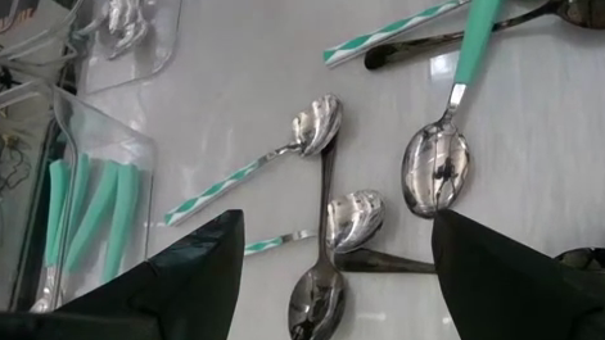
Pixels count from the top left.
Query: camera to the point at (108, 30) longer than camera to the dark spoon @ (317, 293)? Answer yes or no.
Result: yes
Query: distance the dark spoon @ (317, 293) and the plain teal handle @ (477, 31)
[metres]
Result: Estimated: 0.188 m.
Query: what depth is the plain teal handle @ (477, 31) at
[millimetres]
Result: Depth: 254 mm.
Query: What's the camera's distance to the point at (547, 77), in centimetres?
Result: About 24.1 cm.
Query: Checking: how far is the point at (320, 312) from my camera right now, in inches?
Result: I'd estimate 9.9 in.
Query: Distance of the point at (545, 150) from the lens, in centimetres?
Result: 23.2 cm or so.
